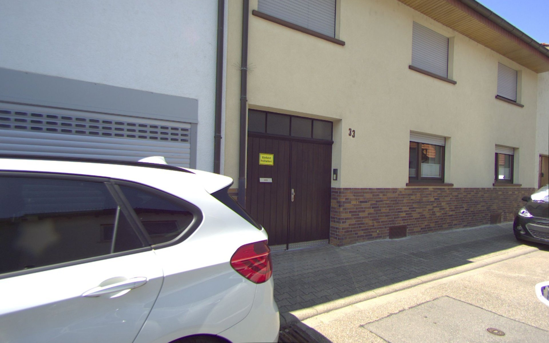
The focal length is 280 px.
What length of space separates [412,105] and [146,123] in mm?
6190

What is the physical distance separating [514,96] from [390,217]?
7991mm

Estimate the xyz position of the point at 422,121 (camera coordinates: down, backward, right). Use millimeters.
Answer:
(-1296, -7297, 3782)

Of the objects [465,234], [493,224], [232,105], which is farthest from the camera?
[493,224]

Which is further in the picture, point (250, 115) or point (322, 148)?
point (250, 115)

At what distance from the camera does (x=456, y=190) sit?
817 centimetres

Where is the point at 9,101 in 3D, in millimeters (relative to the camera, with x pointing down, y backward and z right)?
(-789, -3195, -3030)

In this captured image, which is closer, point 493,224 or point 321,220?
point 321,220

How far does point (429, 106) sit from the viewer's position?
7484 mm

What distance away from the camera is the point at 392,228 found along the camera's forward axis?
22.5 ft

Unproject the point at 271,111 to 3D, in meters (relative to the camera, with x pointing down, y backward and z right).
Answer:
(-1.11, -5.26, -0.09)

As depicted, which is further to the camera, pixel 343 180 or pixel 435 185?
pixel 435 185

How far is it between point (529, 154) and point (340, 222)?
1007cm

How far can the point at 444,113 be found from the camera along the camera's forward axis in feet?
25.9

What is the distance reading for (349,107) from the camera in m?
6.00

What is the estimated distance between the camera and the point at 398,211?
6893mm

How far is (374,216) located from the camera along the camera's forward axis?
21.1ft

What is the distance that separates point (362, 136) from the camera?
618cm

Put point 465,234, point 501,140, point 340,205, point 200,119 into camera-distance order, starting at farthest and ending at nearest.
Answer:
point 501,140
point 465,234
point 340,205
point 200,119

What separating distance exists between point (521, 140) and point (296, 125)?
919cm

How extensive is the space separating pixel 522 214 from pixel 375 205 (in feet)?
12.3

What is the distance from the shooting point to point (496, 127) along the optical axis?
9437mm

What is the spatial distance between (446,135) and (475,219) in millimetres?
2906
